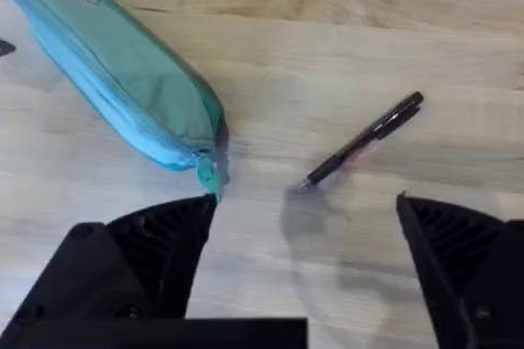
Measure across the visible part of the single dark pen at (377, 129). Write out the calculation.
Actual span ≈ 14.1 cm
Opposite edges: (298, 188), (424, 96)
Span in pixels = √((424 - 298)² + (188 - 96)²) = 156 px
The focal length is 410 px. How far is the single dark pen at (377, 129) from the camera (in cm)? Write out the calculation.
Depth = focal length · actual span / span in pixels = 410 · 14.1 / 156 = 37.1 cm
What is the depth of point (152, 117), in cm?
31.4
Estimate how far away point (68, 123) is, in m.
0.42
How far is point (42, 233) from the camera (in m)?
0.42
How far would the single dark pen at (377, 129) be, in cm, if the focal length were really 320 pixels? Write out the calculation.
Depth = focal length · actual span / span in pixels = 320 · 14.1 / 156 = 28.9 cm
